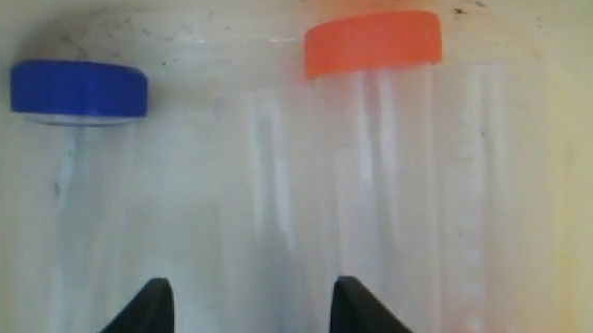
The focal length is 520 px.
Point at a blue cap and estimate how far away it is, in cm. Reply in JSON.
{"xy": [45, 86], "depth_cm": 12.3}
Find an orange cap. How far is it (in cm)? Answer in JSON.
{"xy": [398, 39], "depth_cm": 13.1}
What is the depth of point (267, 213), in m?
0.15
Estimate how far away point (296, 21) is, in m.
0.14
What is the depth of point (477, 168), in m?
0.14
